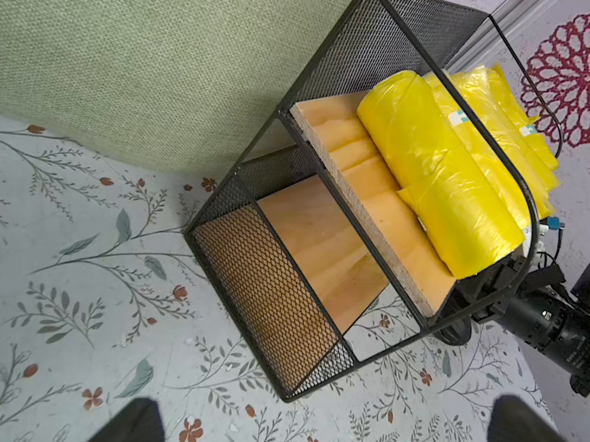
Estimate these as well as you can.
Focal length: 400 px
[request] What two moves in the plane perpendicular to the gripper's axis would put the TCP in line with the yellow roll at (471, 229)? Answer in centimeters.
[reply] 8.5 to the right, then 4.3 down
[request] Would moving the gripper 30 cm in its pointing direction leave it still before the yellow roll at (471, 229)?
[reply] No.
